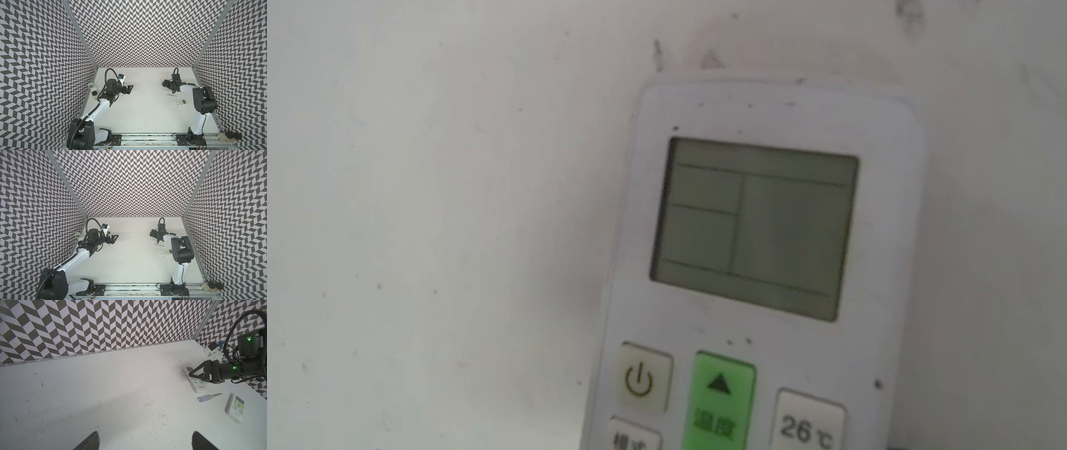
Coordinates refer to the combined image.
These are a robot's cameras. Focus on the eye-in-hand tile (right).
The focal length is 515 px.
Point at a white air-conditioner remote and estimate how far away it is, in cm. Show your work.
Pixel: (753, 346)
Endpoints: (601, 343), (893, 386)
Apparent size = √((893 - 601)² + (386 - 343)²) = 295 px
True size ≈ 4.7 cm
Distance from the camera = focal length × true size / apparent size = 515 × 4.7 / 295 = 8.2 cm
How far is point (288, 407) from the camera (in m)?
0.168
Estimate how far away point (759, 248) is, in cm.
8.5
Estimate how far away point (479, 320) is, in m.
0.136
